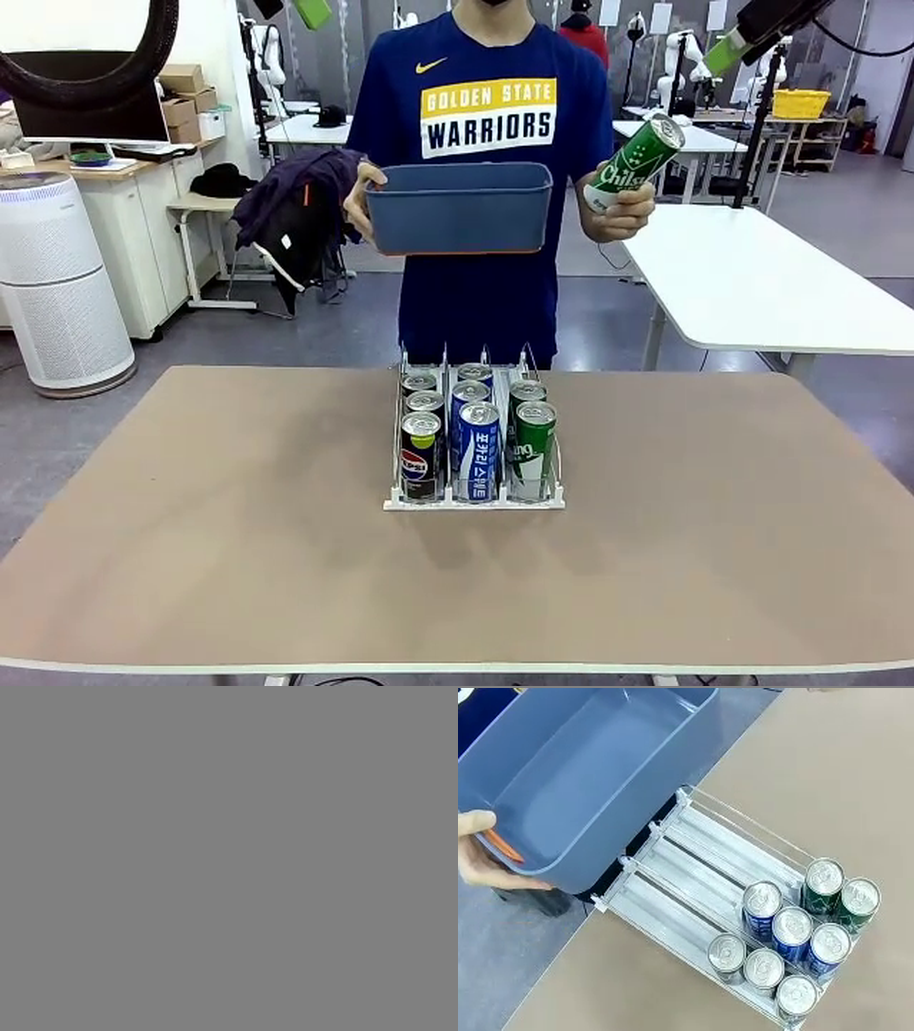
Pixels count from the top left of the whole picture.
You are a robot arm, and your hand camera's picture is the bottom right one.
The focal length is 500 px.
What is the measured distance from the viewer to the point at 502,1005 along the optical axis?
1689 millimetres

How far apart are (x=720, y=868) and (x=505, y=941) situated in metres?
1.290

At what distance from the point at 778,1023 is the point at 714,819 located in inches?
13.81

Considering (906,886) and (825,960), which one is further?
(906,886)

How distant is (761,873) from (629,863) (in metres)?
0.216

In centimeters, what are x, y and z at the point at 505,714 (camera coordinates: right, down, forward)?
(-21.5, -17.5, 54.3)

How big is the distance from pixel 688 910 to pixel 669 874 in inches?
2.71

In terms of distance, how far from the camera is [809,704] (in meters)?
0.900

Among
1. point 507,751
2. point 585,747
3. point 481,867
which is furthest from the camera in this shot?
point 585,747

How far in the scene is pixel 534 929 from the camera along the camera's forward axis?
5.888 ft

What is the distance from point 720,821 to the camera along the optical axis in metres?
0.827

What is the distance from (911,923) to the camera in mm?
709

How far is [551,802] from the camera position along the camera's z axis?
60.0 centimetres

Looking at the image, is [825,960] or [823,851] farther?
[823,851]

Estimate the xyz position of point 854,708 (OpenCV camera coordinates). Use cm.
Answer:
(31.7, -30.1, 88.5)

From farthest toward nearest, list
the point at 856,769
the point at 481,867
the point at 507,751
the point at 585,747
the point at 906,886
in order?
1. the point at 856,769
2. the point at 906,886
3. the point at 585,747
4. the point at 507,751
5. the point at 481,867

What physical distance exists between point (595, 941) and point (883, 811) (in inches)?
20.80

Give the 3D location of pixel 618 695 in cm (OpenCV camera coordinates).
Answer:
(-9.3, -22.2, 63.9)

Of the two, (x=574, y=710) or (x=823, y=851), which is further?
(x=823, y=851)

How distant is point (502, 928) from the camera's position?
1819 mm

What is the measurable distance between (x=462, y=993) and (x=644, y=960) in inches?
51.63

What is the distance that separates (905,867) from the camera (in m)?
0.746

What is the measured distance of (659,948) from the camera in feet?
2.494
